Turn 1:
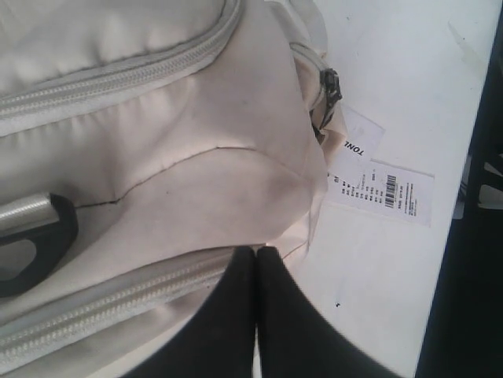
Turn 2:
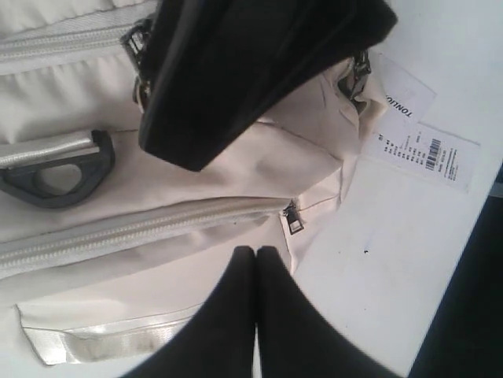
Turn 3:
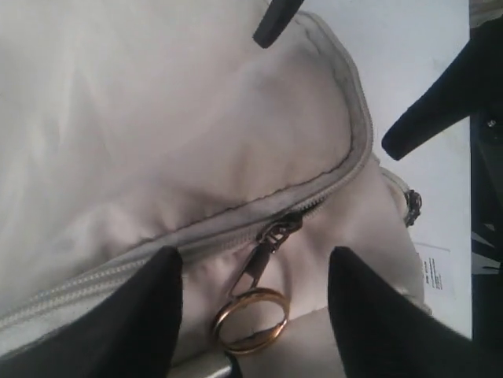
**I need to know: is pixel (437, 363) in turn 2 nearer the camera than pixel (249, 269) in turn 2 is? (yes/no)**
No.

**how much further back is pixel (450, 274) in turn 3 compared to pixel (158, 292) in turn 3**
How much farther pixel (450, 274) in turn 3 is than pixel (158, 292) in turn 3 from the camera: 288 mm.

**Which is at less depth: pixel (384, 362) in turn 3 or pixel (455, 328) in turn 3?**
From the camera's viewpoint, the closer of pixel (384, 362) in turn 3 and pixel (455, 328) in turn 3 is pixel (384, 362) in turn 3.

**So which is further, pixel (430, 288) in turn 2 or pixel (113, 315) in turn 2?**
Looking at pixel (430, 288) in turn 2 and pixel (113, 315) in turn 2, the one further back is pixel (430, 288) in turn 2.

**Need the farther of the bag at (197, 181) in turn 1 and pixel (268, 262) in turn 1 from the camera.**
Of the bag at (197, 181) in turn 1 and pixel (268, 262) in turn 1, the camera is farther from the bag at (197, 181) in turn 1.

